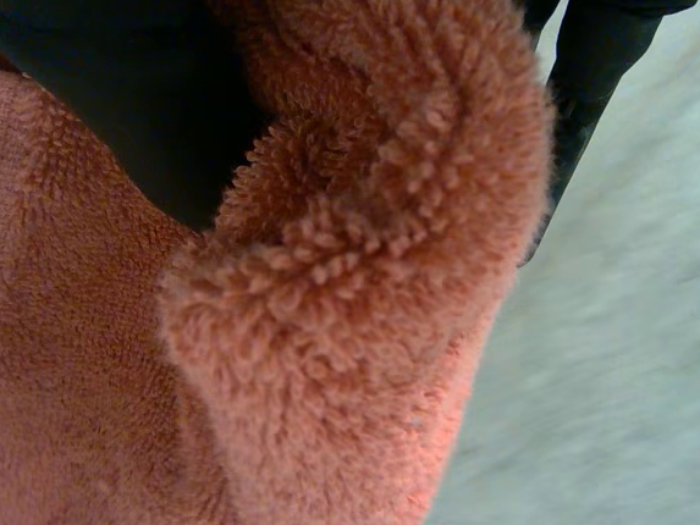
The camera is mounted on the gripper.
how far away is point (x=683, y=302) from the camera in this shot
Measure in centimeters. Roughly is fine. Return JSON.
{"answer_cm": 50}
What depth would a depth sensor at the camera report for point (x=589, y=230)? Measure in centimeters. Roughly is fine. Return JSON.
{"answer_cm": 55}
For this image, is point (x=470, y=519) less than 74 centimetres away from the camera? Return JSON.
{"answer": true}
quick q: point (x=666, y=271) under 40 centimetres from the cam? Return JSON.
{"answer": false}
